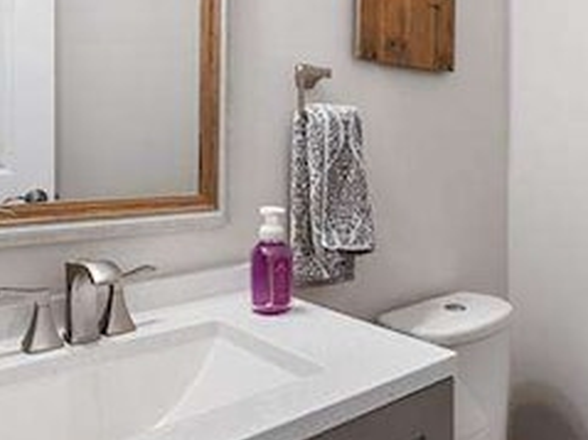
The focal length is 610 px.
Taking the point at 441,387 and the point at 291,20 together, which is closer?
the point at 441,387

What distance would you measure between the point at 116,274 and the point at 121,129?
27 cm

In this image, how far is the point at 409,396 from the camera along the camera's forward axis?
84 cm

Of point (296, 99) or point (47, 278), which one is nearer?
point (47, 278)

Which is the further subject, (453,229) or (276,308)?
(453,229)

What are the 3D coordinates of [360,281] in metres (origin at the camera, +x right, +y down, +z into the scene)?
(0.16, 0.13, 1.42)

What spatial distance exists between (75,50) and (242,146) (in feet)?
1.14

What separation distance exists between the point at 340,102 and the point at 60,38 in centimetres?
59

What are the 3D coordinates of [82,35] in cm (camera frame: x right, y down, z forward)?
(-35, -32, 102)

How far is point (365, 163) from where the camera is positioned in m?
1.36

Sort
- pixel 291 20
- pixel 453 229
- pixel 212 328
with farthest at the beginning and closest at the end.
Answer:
pixel 453 229 → pixel 291 20 → pixel 212 328

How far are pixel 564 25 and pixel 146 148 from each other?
45.8 inches

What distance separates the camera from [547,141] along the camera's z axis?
1.64 m

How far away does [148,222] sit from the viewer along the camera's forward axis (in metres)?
1.08

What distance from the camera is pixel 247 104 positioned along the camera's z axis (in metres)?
1.19

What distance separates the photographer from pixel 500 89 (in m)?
1.71

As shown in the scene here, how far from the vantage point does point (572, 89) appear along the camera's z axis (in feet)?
5.15

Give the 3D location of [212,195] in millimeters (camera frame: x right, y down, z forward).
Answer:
(-148, -55, 1158)

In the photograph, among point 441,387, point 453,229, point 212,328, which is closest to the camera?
point 441,387

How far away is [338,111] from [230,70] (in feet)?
0.77

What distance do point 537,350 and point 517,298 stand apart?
15 centimetres

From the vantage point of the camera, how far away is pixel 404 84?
1459mm

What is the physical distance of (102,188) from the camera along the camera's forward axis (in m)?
1.05
